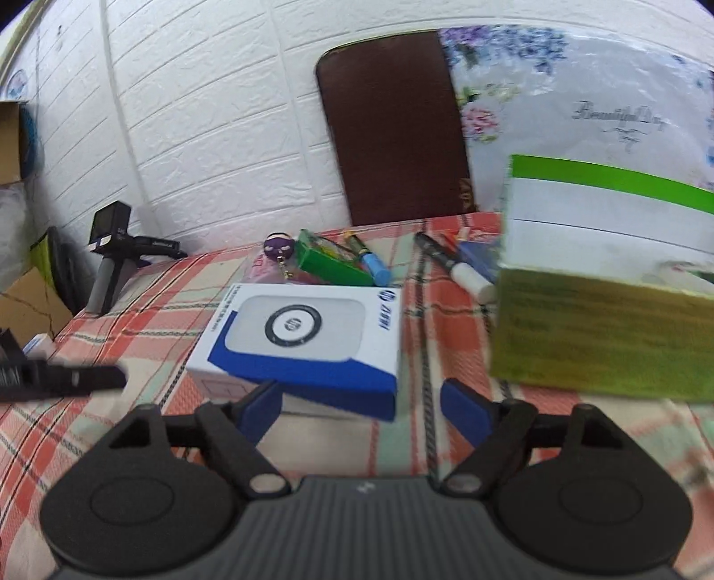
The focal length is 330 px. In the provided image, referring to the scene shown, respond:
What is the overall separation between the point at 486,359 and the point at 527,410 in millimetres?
107

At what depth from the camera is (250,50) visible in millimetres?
342

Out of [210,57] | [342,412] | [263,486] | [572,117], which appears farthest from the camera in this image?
[210,57]

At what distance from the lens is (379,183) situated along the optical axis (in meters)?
0.418

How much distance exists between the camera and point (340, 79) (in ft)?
1.148

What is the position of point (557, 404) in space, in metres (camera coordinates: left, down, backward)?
(-0.101, 0.051, -0.150)

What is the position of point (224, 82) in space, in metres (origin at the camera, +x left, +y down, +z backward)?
(0.206, -0.330, -0.373)

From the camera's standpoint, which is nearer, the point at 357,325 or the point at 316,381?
the point at 316,381

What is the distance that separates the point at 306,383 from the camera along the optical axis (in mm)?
157

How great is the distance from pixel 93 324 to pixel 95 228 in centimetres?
16.5

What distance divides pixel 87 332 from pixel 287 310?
0.401 metres

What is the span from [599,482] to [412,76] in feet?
1.392

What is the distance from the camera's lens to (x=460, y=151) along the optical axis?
14.67 inches

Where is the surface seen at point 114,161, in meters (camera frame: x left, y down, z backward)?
(0.477, -0.278, -0.452)

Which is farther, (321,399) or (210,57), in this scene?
(210,57)

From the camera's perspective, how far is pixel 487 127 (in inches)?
13.63

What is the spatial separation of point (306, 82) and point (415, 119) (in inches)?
6.16

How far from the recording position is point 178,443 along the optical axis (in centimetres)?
7.7

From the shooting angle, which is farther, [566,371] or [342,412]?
[342,412]

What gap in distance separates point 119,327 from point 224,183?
269 millimetres

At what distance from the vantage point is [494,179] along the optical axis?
38.3cm

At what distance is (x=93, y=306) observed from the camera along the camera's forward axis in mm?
383

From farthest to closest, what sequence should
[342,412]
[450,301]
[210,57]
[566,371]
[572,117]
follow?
[210,57] → [572,117] → [450,301] → [342,412] → [566,371]
